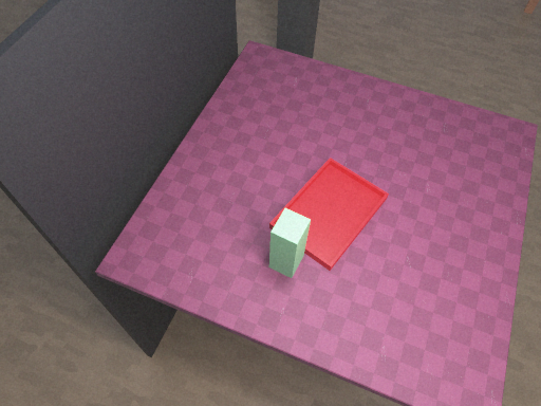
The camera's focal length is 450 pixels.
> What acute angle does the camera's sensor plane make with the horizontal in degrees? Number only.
32
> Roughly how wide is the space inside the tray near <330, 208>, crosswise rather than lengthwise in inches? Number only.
7
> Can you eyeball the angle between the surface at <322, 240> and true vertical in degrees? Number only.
90
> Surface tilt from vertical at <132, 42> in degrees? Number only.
0
